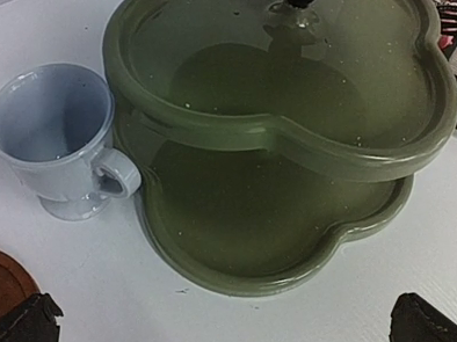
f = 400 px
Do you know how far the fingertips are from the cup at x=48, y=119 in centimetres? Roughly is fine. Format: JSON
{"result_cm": 23}
